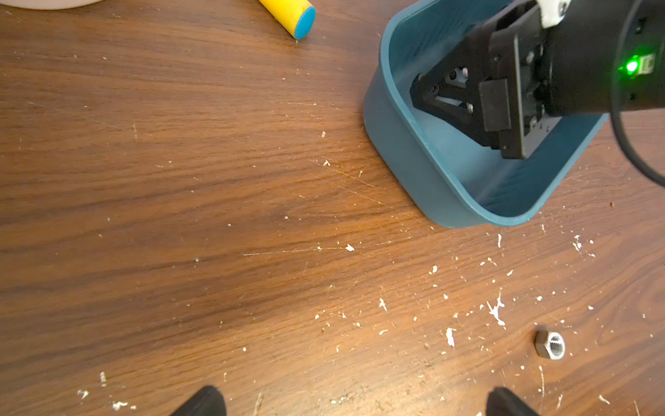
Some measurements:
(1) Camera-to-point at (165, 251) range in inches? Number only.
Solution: 7.2
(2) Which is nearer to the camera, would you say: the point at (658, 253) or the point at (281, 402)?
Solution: point at (281, 402)
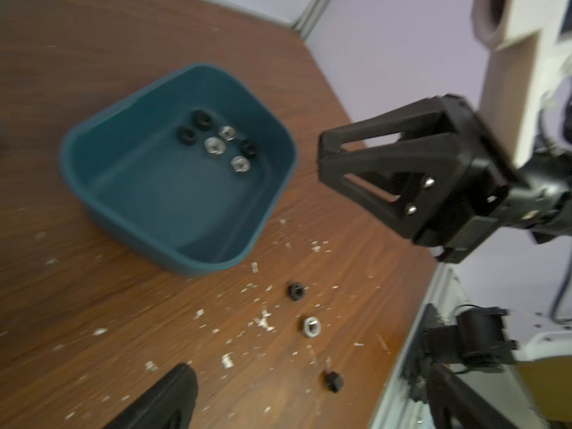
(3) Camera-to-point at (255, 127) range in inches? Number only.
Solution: 15.3
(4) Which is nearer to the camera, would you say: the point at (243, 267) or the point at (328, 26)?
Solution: point at (243, 267)
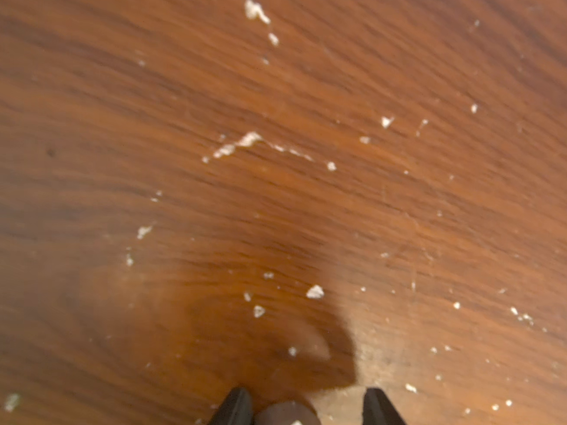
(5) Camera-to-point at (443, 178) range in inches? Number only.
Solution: 3.5
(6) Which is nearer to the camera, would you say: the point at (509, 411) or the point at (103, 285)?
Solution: point at (103, 285)
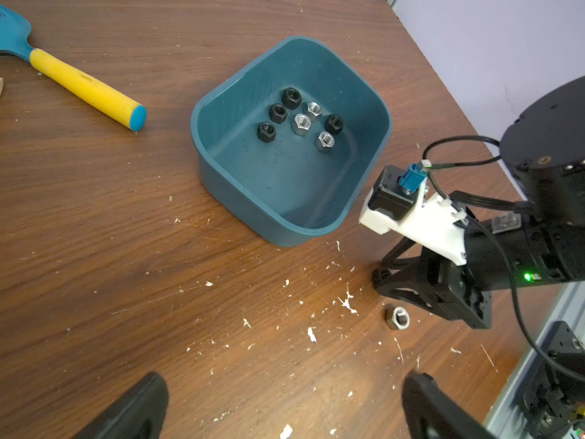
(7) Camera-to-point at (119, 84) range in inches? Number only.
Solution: 10.7
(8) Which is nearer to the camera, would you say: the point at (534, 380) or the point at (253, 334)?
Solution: point at (253, 334)
